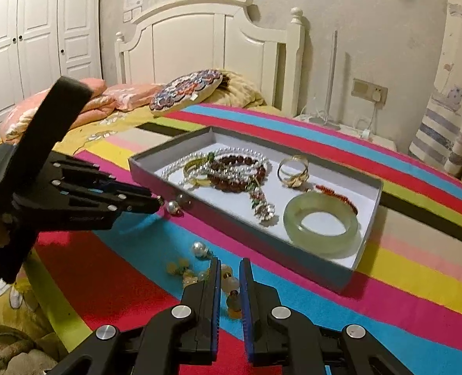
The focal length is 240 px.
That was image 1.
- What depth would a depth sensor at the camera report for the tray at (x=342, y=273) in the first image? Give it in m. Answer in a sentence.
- It's 0.158 m away.
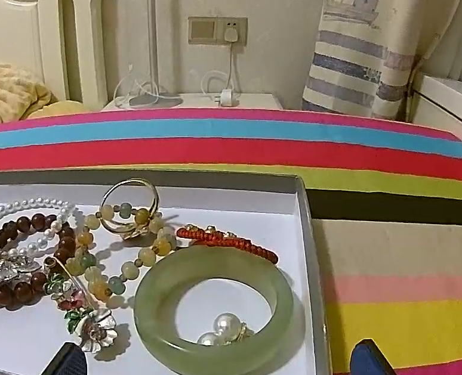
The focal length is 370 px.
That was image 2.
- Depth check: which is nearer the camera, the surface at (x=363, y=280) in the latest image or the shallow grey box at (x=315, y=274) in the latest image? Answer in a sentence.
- I'd say the shallow grey box at (x=315, y=274) in the latest image.
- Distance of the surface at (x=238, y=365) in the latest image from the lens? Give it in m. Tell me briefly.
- Depth: 0.142 m.
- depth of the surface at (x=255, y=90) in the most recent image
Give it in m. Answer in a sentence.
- I'd say 1.143 m.
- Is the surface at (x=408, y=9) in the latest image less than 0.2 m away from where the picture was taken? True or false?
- False.
